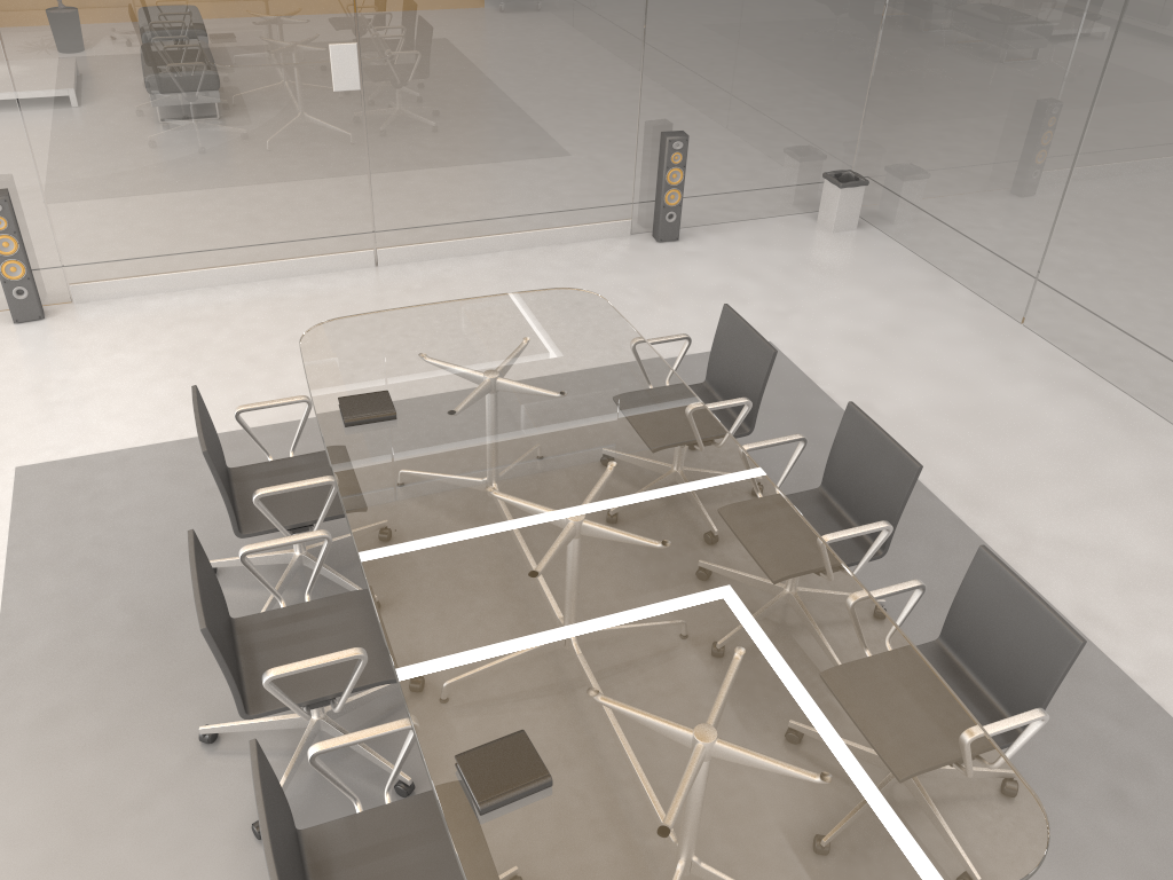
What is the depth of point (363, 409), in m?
3.605
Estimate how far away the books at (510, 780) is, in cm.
238.3
